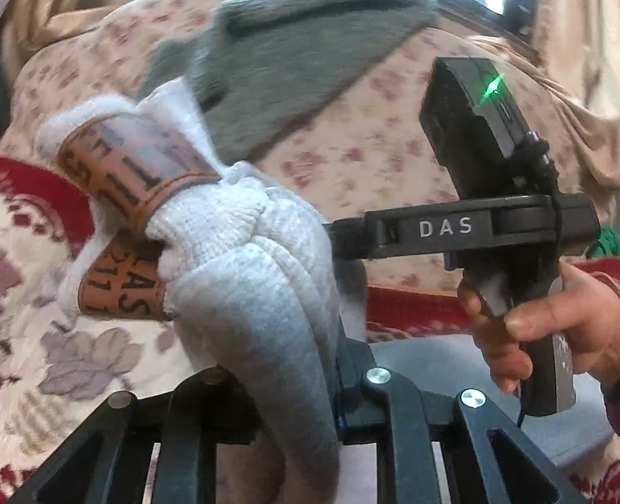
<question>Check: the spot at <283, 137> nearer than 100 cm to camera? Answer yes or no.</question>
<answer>yes</answer>
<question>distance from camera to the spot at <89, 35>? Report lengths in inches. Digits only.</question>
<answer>16.4</answer>
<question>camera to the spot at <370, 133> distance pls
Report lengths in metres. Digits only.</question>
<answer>0.502</answer>
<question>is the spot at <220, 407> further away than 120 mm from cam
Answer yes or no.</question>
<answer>no</answer>
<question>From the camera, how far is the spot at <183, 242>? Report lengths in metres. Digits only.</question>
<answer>0.073</answer>
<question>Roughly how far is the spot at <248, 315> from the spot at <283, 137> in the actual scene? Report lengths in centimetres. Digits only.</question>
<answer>47.1</answer>
